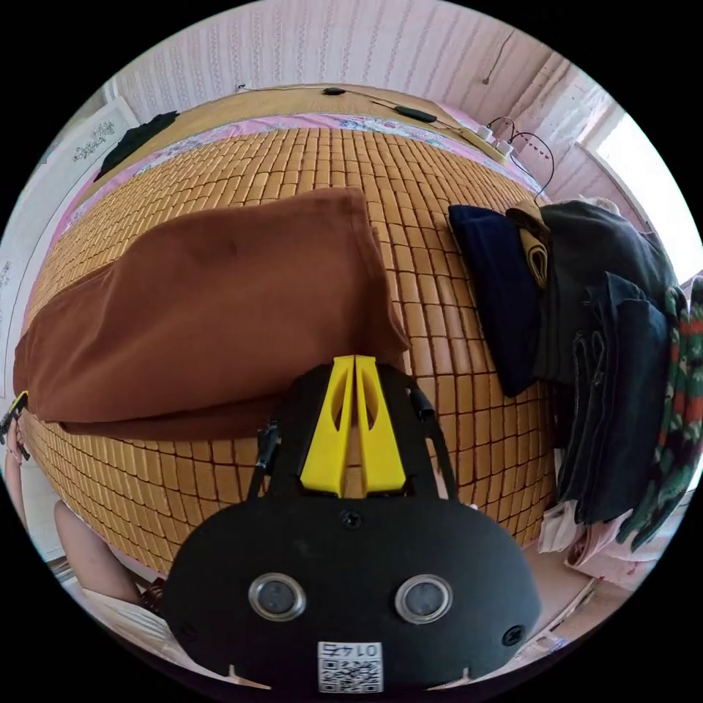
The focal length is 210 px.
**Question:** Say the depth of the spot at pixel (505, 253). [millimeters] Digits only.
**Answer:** 170

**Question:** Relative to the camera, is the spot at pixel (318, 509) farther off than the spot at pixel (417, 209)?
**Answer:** No

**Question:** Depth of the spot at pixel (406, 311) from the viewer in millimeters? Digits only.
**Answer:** 191

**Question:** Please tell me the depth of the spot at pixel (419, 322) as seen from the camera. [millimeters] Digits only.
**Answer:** 190

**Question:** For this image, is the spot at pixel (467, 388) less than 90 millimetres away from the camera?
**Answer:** No

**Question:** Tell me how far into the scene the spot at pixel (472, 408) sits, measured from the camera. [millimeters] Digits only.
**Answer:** 180

